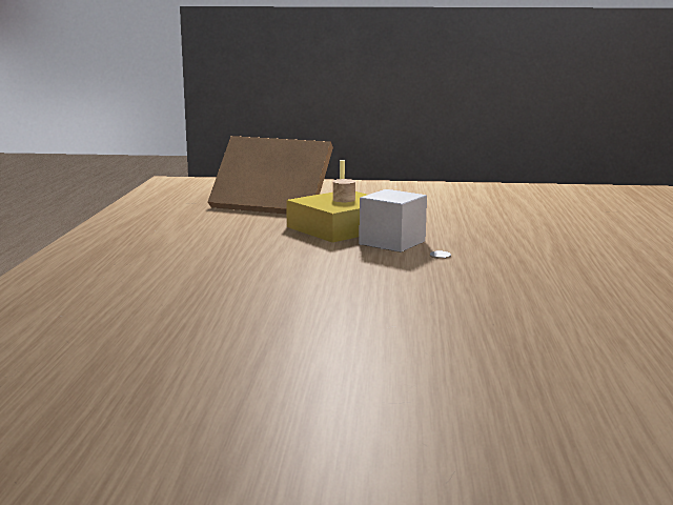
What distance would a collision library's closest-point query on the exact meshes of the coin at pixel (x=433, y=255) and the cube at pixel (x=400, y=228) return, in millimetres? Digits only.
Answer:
27
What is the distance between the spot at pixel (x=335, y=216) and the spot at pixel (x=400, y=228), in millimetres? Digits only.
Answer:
75
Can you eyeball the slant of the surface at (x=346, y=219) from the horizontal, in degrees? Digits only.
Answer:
90
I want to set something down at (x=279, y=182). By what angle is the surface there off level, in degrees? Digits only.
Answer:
46
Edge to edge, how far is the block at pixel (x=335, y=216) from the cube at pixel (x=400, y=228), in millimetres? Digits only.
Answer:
10
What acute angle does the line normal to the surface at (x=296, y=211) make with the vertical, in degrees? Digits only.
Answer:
90
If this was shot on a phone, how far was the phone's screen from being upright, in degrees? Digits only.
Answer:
17
